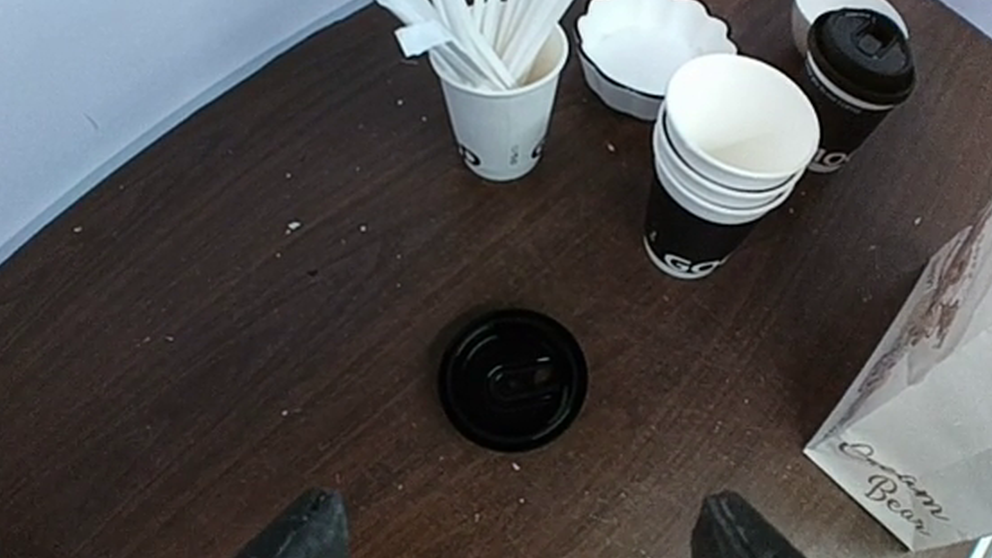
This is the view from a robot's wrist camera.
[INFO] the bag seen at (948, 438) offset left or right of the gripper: 20.8 cm to the right.
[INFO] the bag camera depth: 22.8 cm.
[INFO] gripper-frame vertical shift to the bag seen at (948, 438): 10.7 cm down.
